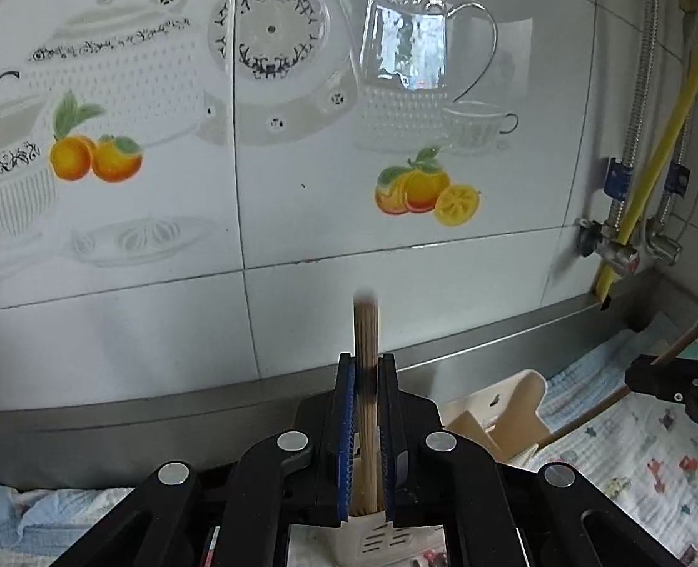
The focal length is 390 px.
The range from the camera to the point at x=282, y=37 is 19.7 cm.
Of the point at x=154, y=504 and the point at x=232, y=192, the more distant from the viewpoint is the point at x=232, y=192.
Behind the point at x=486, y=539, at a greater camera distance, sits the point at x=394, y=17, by 16.3 cm.
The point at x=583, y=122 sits 31.2 cm from the camera.
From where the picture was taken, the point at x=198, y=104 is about 20.2 cm away.
